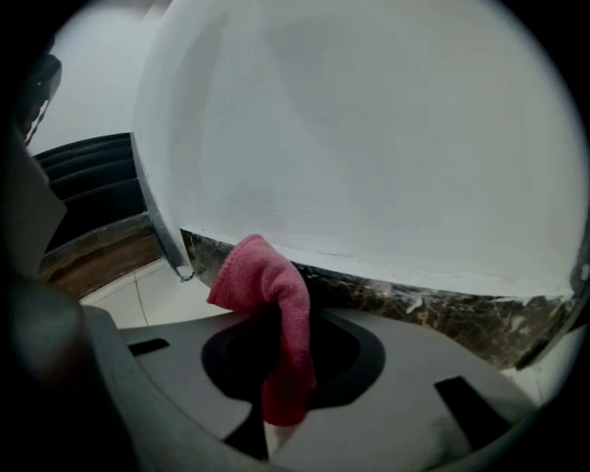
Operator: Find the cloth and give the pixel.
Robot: (293, 318)
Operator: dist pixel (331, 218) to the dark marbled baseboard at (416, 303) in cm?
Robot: 9.0 cm
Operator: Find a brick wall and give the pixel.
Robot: no brick wall in view
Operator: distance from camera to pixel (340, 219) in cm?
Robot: 10.3 cm
